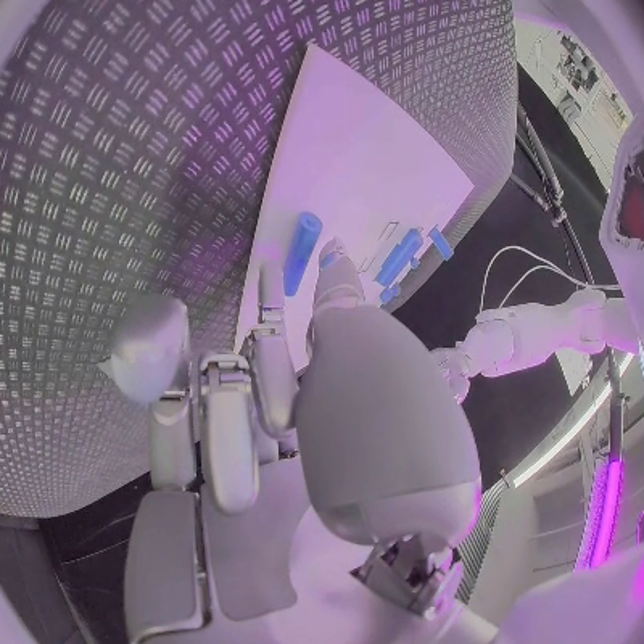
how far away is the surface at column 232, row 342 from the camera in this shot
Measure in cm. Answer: 18.9 centimeters.
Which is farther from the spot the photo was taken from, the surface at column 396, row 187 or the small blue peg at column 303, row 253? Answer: The surface at column 396, row 187.
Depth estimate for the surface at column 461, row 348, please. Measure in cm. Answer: 39.1 centimeters.
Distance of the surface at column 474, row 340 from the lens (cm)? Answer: 36.7 centimeters.
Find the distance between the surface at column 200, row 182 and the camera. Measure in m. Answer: 0.076 meters.
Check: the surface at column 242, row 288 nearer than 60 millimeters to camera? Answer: No.
